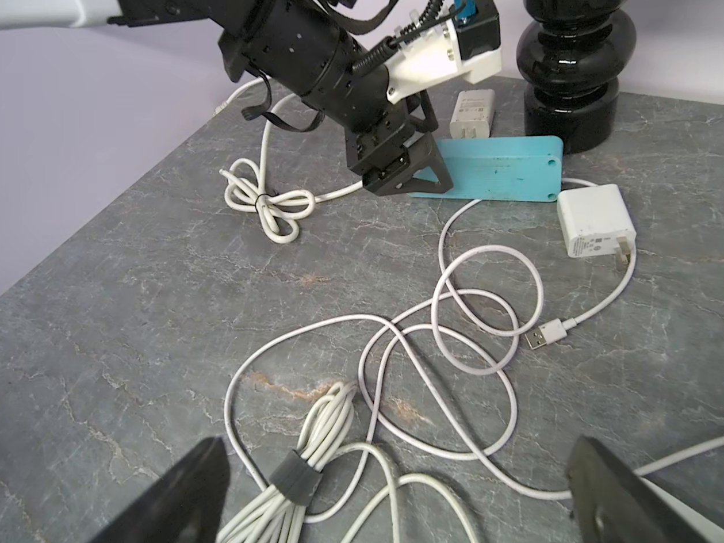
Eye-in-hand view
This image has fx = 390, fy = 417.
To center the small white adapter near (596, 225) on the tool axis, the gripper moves 16.1cm to the right and 3.7cm down.
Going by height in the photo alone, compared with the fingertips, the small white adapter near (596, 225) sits higher.
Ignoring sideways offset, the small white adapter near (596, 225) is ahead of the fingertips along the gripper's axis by 22.2cm.
